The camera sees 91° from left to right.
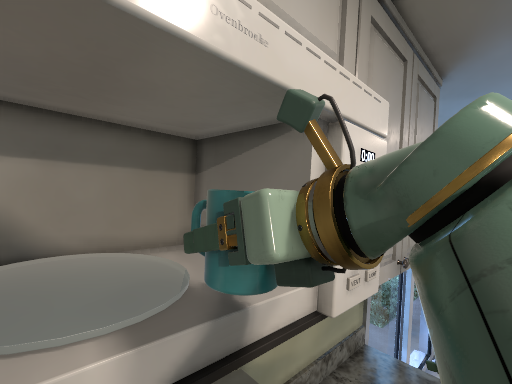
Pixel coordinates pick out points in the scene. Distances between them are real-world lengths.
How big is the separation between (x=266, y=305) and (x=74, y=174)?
1.324ft

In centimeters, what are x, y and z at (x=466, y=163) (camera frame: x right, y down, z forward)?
(8.0, -1.1, 9.6)

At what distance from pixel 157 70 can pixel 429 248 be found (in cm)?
27.3

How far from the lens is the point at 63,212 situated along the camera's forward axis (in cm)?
44.4

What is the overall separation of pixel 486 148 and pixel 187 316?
28.1cm

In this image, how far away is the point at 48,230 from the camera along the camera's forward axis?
0.431 metres

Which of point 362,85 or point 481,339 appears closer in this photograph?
point 481,339

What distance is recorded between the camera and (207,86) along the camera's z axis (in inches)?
11.39

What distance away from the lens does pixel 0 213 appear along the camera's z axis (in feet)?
1.282

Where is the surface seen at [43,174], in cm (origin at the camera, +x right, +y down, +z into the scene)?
(-35.6, -2.9, 42.4)

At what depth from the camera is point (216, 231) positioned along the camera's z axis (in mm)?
199

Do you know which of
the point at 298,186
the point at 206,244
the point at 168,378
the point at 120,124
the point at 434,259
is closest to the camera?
the point at 434,259

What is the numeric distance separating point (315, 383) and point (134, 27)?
4.329ft

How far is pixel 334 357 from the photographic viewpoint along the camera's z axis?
3.824 ft

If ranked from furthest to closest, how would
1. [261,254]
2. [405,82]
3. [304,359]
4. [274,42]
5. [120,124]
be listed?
[304,359] → [405,82] → [120,124] → [274,42] → [261,254]

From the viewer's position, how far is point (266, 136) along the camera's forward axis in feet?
1.463

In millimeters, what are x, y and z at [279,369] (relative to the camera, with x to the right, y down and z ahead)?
(86, 651, 927)

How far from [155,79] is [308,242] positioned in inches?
9.55

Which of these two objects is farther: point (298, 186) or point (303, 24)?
point (303, 24)

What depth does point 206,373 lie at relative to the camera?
0.836ft

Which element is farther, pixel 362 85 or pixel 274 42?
pixel 362 85

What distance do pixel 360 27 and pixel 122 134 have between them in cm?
55.7

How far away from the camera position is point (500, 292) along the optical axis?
57 mm
